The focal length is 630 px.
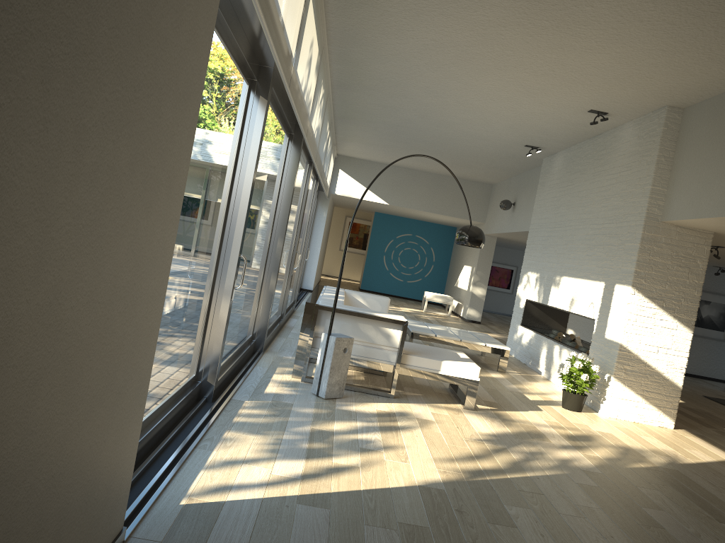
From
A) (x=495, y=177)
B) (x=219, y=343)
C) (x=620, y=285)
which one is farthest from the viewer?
(x=495, y=177)

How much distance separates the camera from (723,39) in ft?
14.2

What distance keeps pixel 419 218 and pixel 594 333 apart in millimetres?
9807

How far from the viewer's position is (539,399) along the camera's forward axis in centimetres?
634

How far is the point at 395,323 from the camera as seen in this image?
5122mm

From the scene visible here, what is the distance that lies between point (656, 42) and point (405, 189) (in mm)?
9139

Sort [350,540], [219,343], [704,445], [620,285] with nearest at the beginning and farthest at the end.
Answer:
1. [350,540]
2. [219,343]
3. [704,445]
4. [620,285]

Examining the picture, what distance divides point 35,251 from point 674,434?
6080mm

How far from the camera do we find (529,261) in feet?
30.9

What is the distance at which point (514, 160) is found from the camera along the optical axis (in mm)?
10364

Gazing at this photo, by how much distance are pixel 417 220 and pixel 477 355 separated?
29.0ft

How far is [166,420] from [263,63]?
226 centimetres

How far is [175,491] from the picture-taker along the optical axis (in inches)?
105

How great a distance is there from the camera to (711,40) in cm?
439

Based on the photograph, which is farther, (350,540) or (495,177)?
(495,177)

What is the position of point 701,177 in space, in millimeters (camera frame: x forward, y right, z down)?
(5447, 2946, -750)

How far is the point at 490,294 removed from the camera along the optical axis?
18.3m

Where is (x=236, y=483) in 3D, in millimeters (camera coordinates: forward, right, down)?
(2866, -577, 1008)

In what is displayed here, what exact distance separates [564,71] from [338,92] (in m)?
3.23

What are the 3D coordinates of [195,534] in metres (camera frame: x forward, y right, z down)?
(2.34, -0.62, 1.01)

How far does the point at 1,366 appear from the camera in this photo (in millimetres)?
1140

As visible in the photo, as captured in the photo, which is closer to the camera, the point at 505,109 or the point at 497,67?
the point at 497,67

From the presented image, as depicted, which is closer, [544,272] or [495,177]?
[544,272]
